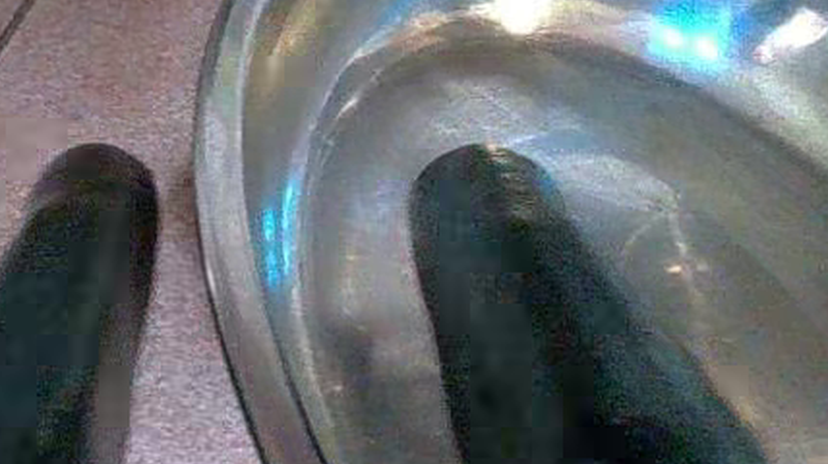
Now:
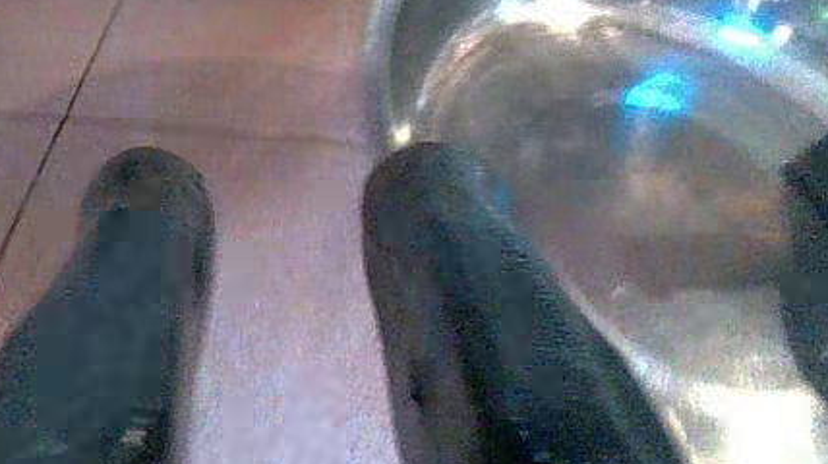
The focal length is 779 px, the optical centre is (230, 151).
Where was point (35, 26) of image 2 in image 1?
out of view
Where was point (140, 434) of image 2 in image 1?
on the gripper
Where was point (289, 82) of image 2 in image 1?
out of view
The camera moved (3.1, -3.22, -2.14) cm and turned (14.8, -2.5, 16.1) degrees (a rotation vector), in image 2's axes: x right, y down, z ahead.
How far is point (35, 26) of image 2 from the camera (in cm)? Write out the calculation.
Match in image 1: out of view, so can't triangulate
Estimated depth ≈ 29.9 cm
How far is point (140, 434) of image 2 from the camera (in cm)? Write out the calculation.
Match in image 1: it moves with the camera, so can't triangulate
Estimated depth ≈ 5.7 cm
